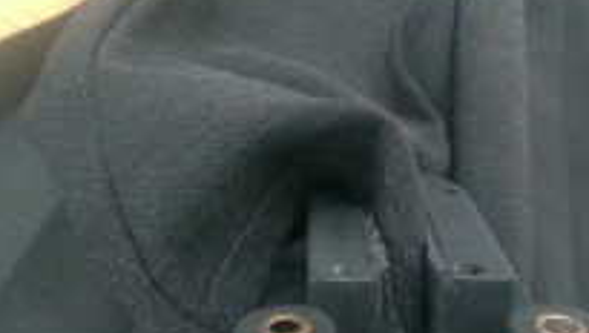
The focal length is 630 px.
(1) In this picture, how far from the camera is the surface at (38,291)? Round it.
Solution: approx. 9in
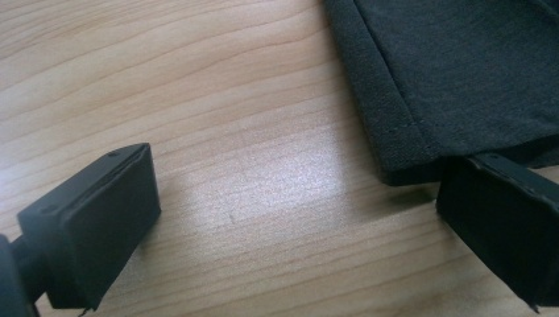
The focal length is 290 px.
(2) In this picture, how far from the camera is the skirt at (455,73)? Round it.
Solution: approx. 4in
